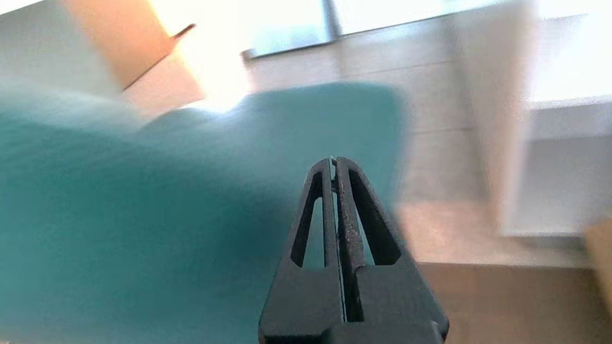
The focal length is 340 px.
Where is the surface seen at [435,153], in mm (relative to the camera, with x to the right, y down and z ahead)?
(468, -67, 1214)

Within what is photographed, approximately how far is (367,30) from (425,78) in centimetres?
82.1

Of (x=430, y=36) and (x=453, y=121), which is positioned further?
(x=430, y=36)

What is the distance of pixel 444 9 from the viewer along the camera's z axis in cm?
205.0

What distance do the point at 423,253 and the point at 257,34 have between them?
6.542 ft

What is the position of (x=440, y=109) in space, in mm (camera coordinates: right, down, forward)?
(563, -260, 1400)

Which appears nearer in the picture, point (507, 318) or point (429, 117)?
point (507, 318)

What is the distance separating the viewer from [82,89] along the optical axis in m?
1.321

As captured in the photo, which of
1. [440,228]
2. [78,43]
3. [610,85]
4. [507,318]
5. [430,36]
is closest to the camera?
[610,85]

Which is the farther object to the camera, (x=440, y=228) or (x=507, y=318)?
(x=440, y=228)

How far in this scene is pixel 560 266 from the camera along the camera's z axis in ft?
2.559

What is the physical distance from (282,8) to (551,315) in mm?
2141

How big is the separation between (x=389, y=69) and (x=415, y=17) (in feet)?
1.911

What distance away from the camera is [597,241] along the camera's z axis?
0.673 metres

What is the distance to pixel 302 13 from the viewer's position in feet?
7.200

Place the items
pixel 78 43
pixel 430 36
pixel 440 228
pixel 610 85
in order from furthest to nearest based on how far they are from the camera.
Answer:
pixel 430 36 → pixel 78 43 → pixel 440 228 → pixel 610 85

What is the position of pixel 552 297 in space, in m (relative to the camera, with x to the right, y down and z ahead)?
(0.551, 0.282, 0.736)

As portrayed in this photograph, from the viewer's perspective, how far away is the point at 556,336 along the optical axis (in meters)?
0.676

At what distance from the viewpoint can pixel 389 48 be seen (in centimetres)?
200.8

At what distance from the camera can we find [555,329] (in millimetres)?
689

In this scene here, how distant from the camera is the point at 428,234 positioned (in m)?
0.959

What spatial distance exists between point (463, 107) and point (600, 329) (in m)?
0.903

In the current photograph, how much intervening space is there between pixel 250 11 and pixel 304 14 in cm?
37.4
